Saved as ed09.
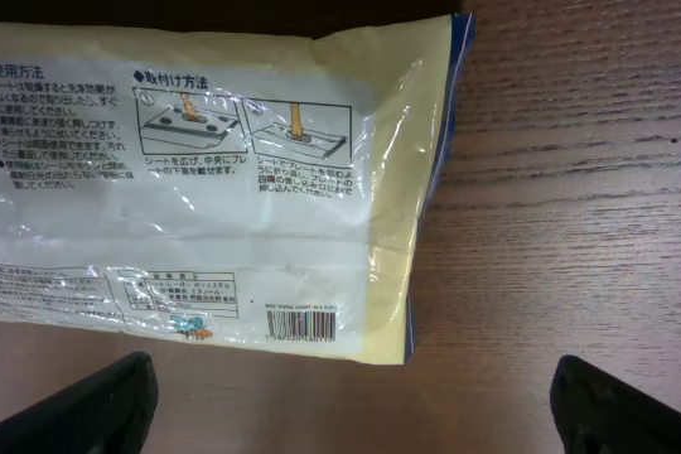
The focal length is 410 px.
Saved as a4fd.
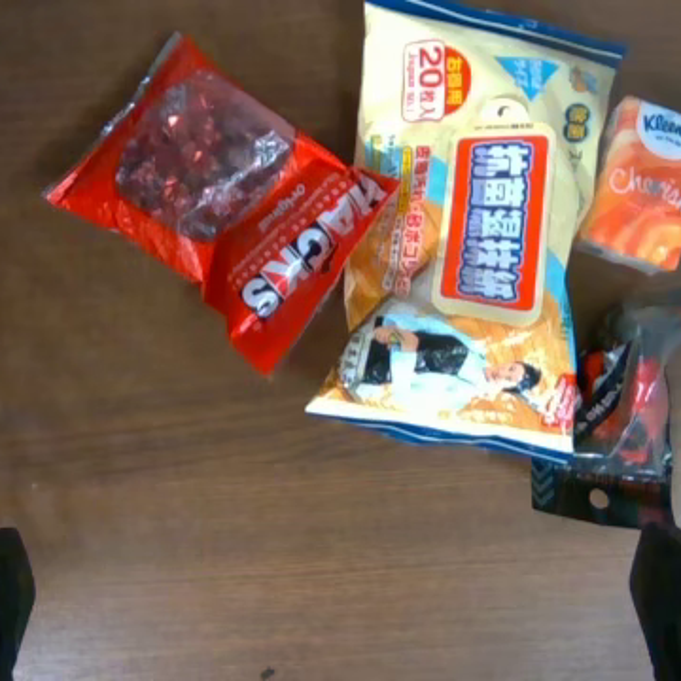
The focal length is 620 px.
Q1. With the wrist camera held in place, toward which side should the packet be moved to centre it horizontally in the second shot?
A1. right

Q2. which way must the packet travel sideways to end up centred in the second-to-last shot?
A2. right

